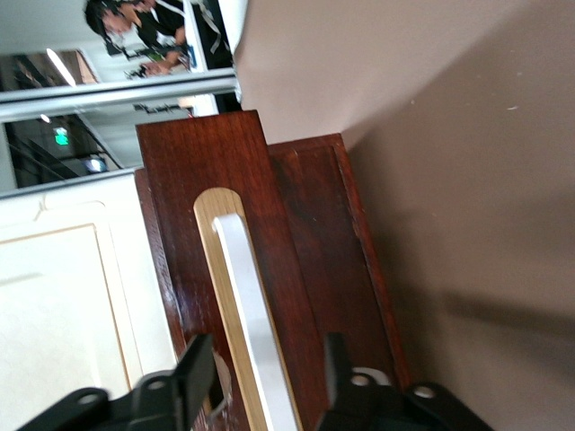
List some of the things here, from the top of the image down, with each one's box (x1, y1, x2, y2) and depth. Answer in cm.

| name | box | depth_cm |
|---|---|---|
| dark brown wooden door | [137, 111, 409, 429] | 34.0 |
| white cabinet door | [0, 175, 175, 430] | 29.1 |

